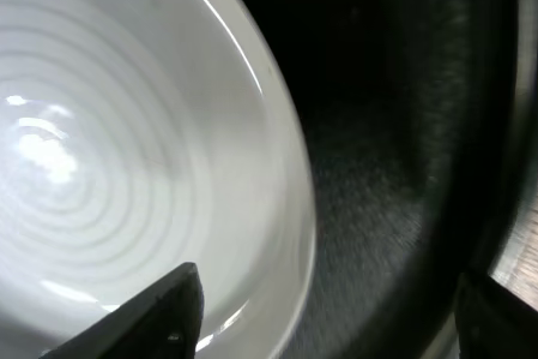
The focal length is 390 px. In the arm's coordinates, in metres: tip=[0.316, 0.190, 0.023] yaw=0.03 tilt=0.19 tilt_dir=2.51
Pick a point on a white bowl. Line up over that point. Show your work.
White bowl: pixel (125, 159)
Where the gripper would land: (336, 223)
Offset right in the picture ≈ -0.069 m
Offset up in the picture ≈ 0.018 m
Picture right, in the arm's axes = (cos(yaw), sin(yaw)) = (cos(0.03), sin(0.03)) = (1.000, 0.030)
Picture up, in the arm's axes = (-sin(yaw), cos(yaw)) = (-0.030, 1.000)
Move = offset right * picture right + offset up * picture up = -0.069 * (1.000, 0.030) + 0.018 * (-0.030, 1.000) = (-0.070, 0.016) m
Goal = tip + move = (0.316, 0.190) + (-0.070, 0.016) = (0.246, 0.206) m
Distance to move = sqrt((-0.070)^2 + 0.016^2) = 0.072 m
Lined up before moving (within 0.02 m)? 0.072 >= 0.02, so no
